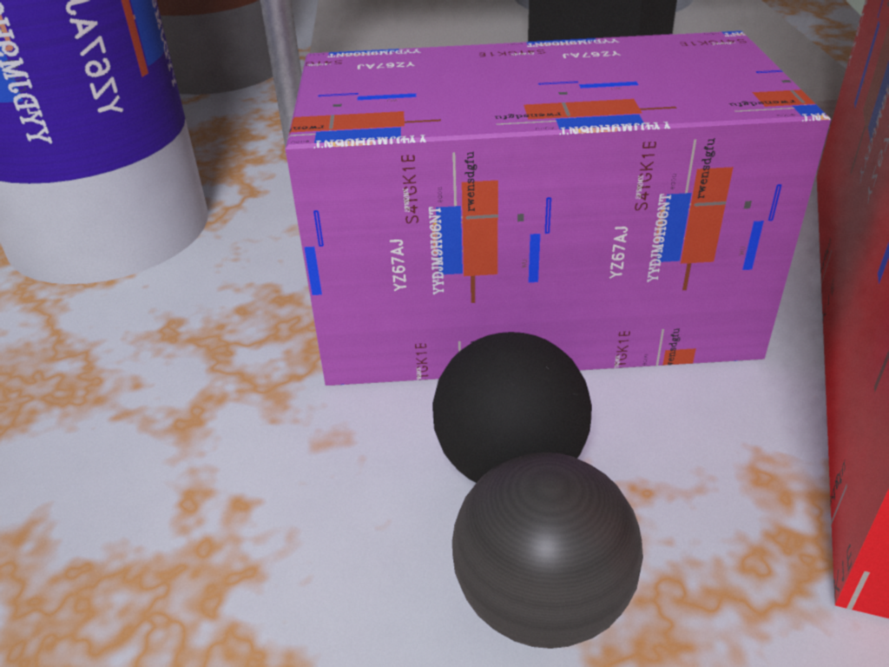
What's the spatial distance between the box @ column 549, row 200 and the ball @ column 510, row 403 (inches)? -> 2.2 in.
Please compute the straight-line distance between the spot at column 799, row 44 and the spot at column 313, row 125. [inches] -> 12.5 in.
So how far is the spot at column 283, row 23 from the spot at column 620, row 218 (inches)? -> 7.1 in.
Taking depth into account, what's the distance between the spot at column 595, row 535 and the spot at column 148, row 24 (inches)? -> 8.6 in.
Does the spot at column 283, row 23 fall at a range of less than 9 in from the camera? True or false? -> False.
